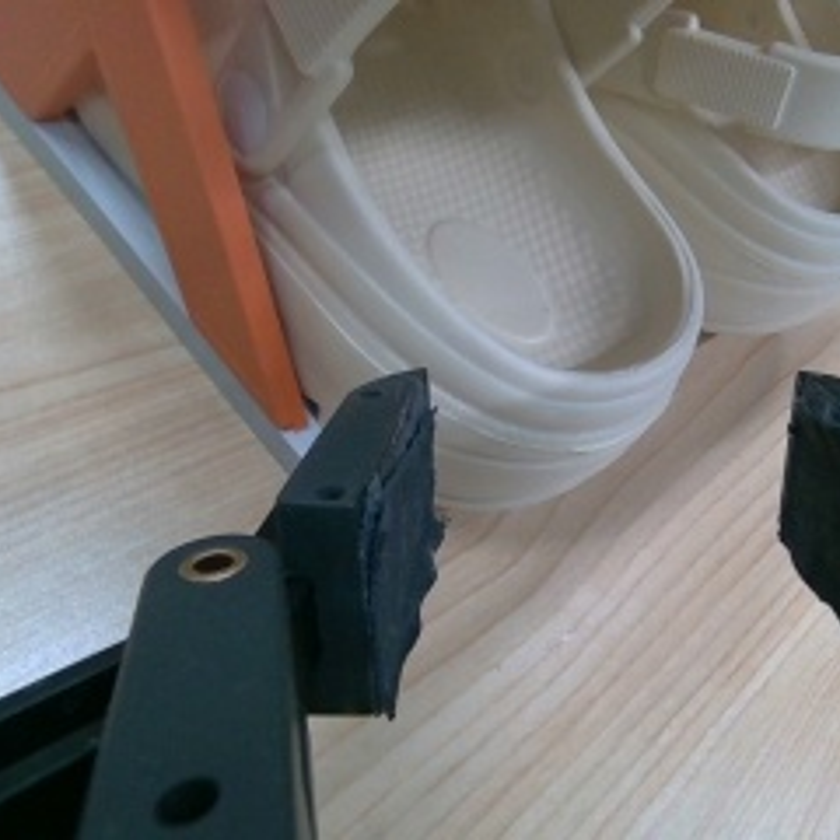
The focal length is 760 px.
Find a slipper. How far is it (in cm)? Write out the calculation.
Pixel: (477, 253)
Edges: (274, 279), (636, 171)
Apparent size = √((636 − 274)² + (279 − 171)²) = 378 px
True size ≈ 8.8 cm
Depth = focal length × true size ÷ apparent size = 760 × 8.8 ÷ 378 = 17.7 cm
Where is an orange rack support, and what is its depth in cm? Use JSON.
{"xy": [64, 50], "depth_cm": 16.0}
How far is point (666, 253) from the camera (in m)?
0.178
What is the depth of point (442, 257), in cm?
18.1
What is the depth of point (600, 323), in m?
0.183
